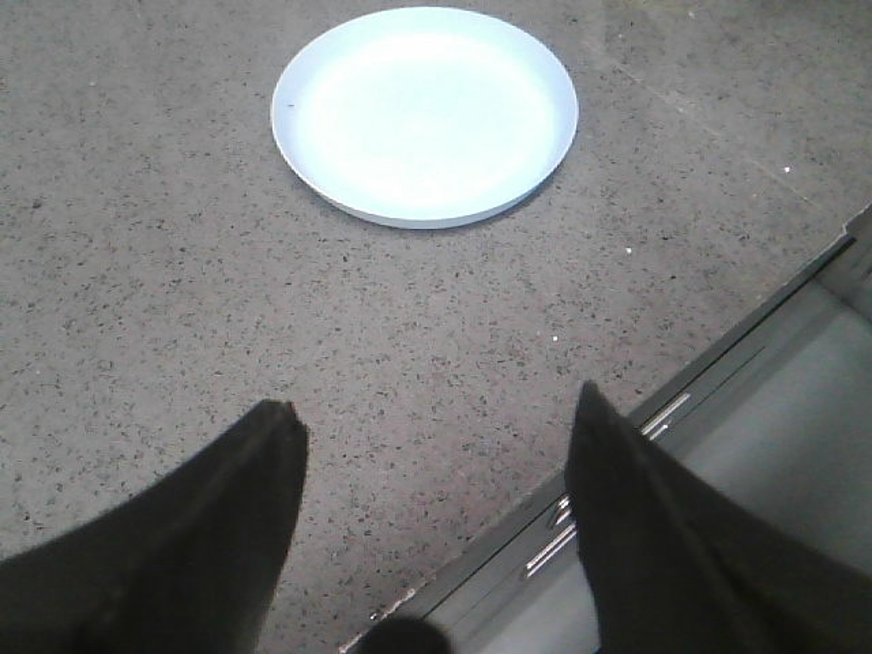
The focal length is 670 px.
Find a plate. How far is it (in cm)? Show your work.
Pixel: (425, 116)
Endpoints: (271, 117), (577, 117)
Size in the image = 577 - 271 = 306 px
Real size ~ 18.1 cm
Distance = focal length * real size / size in the image = 670 * 18.1 / 306 = 39.6 cm
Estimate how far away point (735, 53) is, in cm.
45.6
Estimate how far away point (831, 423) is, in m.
1.058
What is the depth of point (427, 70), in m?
0.443
